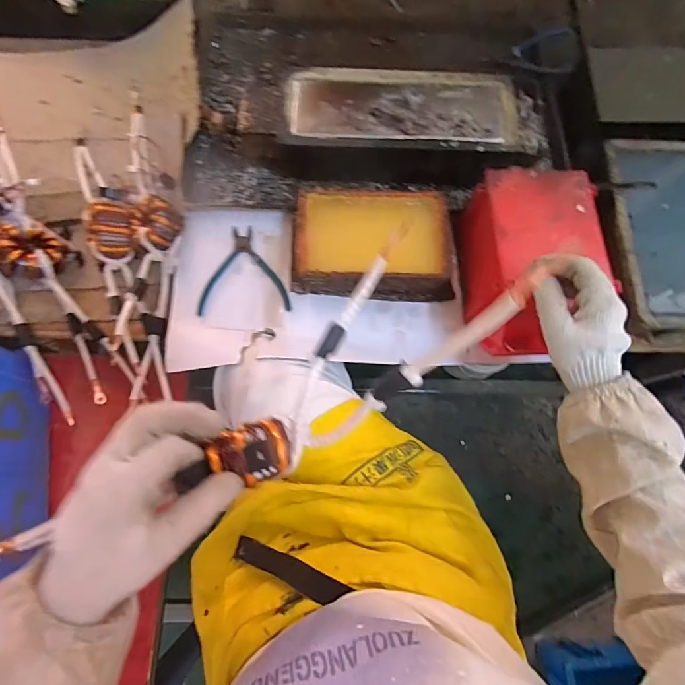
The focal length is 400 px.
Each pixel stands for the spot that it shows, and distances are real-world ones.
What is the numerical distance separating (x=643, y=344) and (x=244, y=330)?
0.582m

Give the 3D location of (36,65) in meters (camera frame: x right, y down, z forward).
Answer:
(-0.517, -0.469, 0.682)

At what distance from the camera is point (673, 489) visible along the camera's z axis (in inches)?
13.10

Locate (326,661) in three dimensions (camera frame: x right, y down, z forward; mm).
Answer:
(-10, 206, 261)

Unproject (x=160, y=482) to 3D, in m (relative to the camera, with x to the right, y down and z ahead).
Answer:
(-0.112, 0.086, 0.248)

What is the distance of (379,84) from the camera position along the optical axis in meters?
0.594

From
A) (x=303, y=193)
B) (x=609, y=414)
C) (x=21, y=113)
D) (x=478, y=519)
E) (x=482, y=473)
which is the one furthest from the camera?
(x=482, y=473)

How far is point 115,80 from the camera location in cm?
70.8

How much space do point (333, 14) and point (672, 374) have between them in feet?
3.682

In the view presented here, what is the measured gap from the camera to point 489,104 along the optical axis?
581 millimetres

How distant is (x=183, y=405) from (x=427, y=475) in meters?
0.289

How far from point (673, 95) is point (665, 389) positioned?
1104 mm

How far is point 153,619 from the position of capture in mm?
509

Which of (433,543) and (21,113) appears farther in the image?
(21,113)

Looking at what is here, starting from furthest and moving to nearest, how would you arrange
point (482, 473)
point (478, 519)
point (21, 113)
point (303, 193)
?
point (482, 473) → point (21, 113) → point (303, 193) → point (478, 519)

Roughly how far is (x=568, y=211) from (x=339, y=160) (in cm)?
33.1

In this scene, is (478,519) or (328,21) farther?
(328,21)

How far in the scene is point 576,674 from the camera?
33.96 inches

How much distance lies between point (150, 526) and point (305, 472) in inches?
8.78

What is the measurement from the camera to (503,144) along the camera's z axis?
1.855 ft

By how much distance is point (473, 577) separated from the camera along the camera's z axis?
1.356 ft

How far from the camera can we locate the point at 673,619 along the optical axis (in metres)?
0.301
